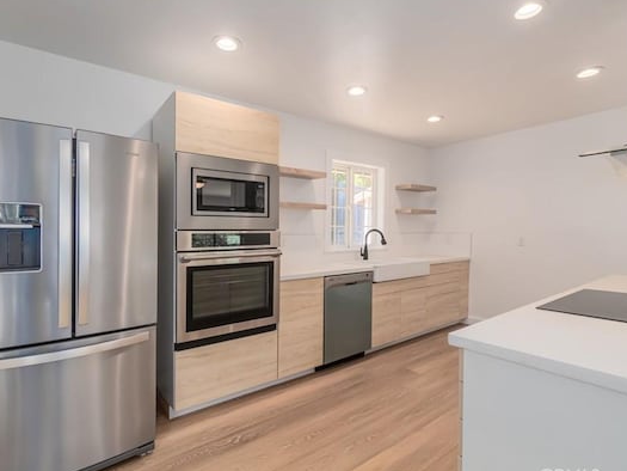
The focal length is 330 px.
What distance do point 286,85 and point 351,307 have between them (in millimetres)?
2032

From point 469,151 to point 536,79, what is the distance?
192 cm

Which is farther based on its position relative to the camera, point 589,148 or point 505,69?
point 589,148

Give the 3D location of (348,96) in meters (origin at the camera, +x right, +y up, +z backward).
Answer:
(0.30, 1.22, -2.90)

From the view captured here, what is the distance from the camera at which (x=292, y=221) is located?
11.0 ft

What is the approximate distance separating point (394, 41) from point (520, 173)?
2.80m

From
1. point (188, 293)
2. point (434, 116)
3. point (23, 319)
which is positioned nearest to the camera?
point (23, 319)

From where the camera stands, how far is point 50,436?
5.32 ft

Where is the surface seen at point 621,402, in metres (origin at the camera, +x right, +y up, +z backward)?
(0.76, -0.41, -0.82)

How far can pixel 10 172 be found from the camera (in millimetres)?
1532

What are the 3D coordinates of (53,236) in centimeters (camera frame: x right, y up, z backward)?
(-127, 0, -163)

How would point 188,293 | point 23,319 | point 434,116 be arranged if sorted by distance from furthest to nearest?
point 434,116
point 188,293
point 23,319

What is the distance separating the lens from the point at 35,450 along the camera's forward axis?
1585 mm

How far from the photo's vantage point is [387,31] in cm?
193

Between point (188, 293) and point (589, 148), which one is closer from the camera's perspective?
point (188, 293)

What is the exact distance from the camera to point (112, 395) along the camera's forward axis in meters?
1.80

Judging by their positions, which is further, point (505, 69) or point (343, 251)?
point (343, 251)

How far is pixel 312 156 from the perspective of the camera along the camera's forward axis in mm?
3549

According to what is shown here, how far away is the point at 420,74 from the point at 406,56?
0.32 m

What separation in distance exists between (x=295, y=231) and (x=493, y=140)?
2851 millimetres

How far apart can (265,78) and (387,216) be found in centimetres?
244

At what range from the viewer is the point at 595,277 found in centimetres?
346

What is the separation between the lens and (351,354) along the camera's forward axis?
3.18 m
